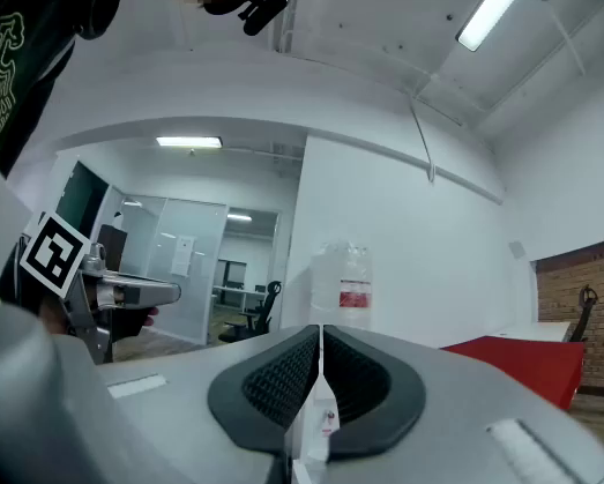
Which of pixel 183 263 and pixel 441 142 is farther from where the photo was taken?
pixel 183 263

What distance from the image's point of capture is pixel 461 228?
103.9cm

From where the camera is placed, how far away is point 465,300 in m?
0.913

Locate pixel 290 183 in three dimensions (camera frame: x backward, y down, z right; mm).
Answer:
(-2882, -998, -207)

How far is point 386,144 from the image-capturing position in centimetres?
105.8

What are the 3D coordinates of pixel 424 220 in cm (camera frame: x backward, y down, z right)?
(-101.0, -14.6, 82.5)

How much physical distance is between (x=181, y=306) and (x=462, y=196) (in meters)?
3.782

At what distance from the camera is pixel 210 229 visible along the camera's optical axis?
2709 millimetres

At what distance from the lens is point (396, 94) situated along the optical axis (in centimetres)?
126.2

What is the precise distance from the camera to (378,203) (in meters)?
0.995

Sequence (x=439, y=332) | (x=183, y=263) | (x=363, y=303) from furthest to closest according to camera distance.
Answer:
(x=183, y=263) → (x=439, y=332) → (x=363, y=303)

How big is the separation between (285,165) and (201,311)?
2.686 m

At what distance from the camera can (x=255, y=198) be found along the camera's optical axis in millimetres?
2788

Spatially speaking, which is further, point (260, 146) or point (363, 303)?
point (260, 146)

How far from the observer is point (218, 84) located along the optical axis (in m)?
1.058

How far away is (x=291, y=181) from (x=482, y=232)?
8.843ft

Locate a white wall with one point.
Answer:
(412, 203)

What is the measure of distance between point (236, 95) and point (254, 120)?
33.2 centimetres
